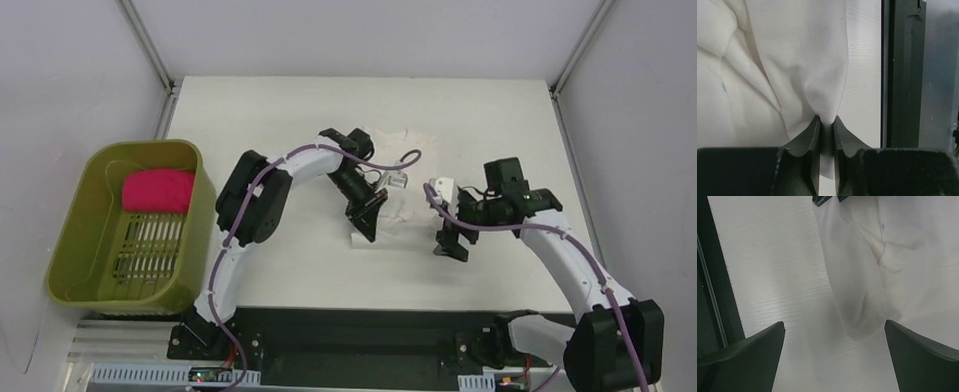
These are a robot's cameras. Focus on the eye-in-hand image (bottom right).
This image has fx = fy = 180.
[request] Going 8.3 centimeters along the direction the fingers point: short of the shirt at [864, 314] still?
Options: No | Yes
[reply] No
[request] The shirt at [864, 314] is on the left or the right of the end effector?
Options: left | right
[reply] right
